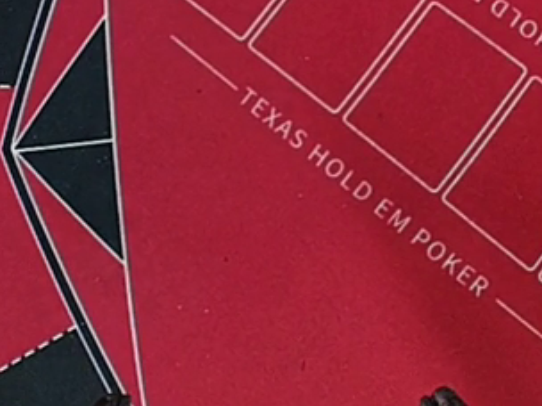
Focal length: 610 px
Point column 519, row 68: less than 20 in from camera? Write 1 for yes and 0 for no.
Answer:
1
Which is more close to camera, point column 369, row 16 or point column 52, row 114?
Answer:
point column 369, row 16
Let me know the depth of point column 49, row 230.
Answer:
8 in
Give me the depth of point column 49, row 2.
Answer:
8 in
